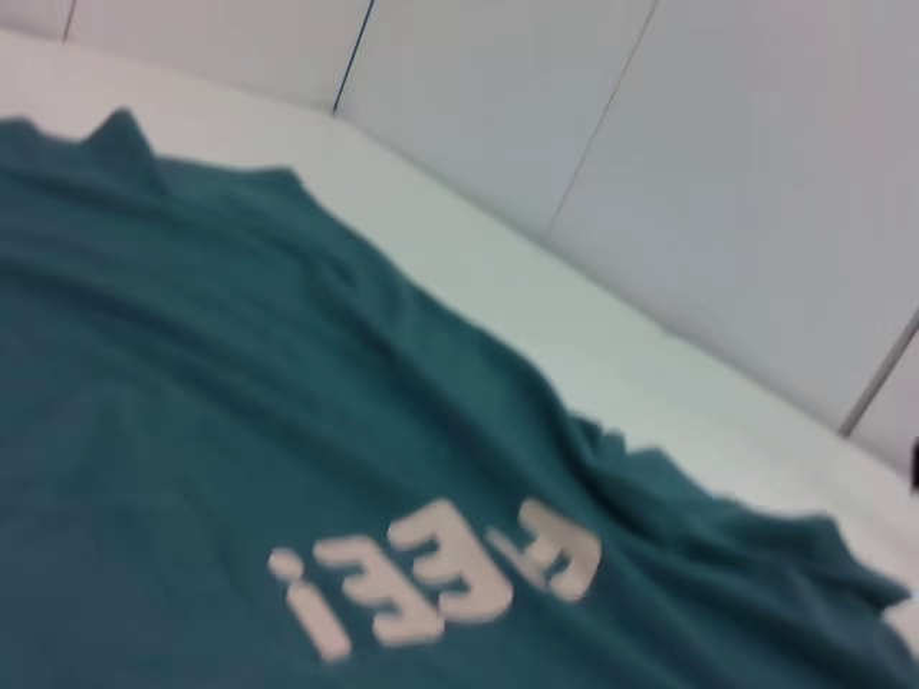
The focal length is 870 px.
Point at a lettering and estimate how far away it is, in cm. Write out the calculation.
Location: (438, 576)
Edges: (415, 512), (490, 619)
Size in the image = √((490 − 415)² + (619 − 512)²) = 131 px
Real size ≈ 5.6 cm
Depth = focal length × real size ÷ size in the image = 870 × 5.6 ÷ 131 = 37.2 cm
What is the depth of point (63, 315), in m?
0.411
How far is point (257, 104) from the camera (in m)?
1.046
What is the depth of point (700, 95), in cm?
89.8
